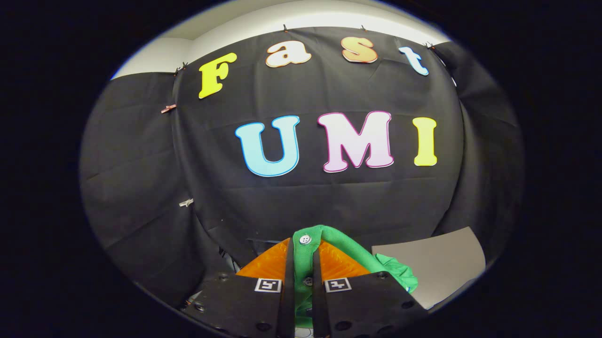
Measured from the camera, the closer of point [333, 89] and the green garment at [304, 267] is the green garment at [304, 267].
The difference in camera distance, point [225, 187] minus point [302, 121], is 140 mm.
Comparing point [306, 194] with point [312, 120], the object at greater depth is point [306, 194].
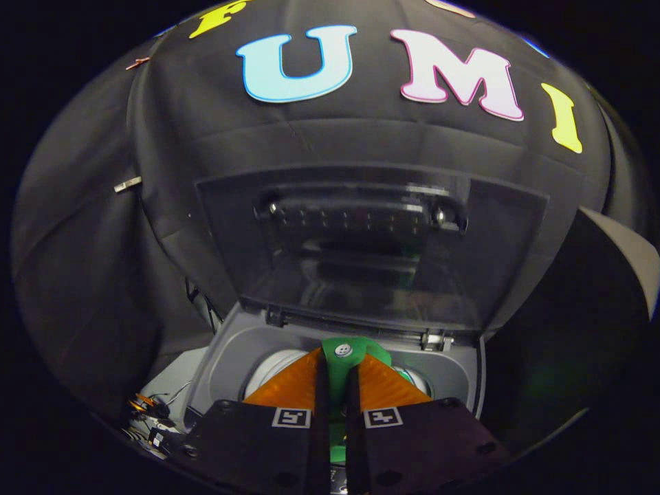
Measured from the camera, the closer of the grey top-loading washing machine at [224, 357] and point [325, 150] is the grey top-loading washing machine at [224, 357].
The difference in camera distance, point [237, 249] minus point [514, 245], is 89 mm.
Comparing point [218, 201] with point [372, 101], the object at greater depth is point [372, 101].
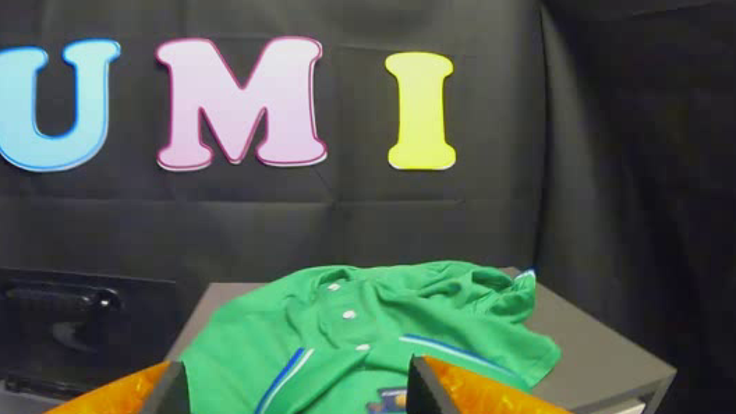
Measured from the camera, the closer of point [225, 409] and the green shirt at [358, 350] is point [225, 409].
The difference in camera distance, point [266, 145] minus point [229, 318], is 549 mm.
Comparing point [38, 213] with point [452, 333], the object at greater depth is point [38, 213].
